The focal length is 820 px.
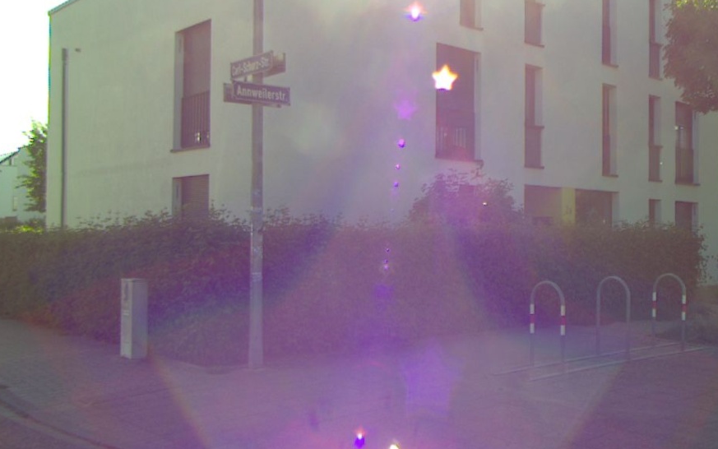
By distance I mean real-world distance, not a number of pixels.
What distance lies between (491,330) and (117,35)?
11711mm

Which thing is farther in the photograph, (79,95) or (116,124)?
(79,95)

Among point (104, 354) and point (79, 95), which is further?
point (79, 95)

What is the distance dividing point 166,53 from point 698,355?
466 inches

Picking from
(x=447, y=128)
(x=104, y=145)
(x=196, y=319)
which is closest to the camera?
(x=196, y=319)

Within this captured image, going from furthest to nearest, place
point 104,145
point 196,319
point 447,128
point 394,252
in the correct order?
point 104,145 → point 447,128 → point 394,252 → point 196,319

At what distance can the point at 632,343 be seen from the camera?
30.3ft

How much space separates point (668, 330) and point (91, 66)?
1449cm

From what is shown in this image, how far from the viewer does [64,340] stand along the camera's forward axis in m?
10.8

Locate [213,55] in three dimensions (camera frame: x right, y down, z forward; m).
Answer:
(-2.72, -3.04, 15.34)

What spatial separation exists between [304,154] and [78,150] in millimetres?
7942

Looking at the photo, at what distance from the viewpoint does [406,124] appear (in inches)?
643

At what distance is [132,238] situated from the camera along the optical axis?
34.2ft

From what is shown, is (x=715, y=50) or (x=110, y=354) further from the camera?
(x=715, y=50)

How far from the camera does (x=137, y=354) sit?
31.4ft

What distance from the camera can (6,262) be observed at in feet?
47.4

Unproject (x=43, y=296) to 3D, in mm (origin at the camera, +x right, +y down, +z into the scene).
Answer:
(-5034, 1104, 13220)

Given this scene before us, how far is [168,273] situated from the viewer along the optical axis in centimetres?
992

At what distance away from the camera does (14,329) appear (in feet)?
39.4

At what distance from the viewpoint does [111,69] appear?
1881cm

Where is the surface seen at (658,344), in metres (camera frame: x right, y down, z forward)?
(3.72, 1.44, 10.04)

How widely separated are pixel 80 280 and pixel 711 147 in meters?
20.1

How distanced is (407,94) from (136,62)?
603 centimetres
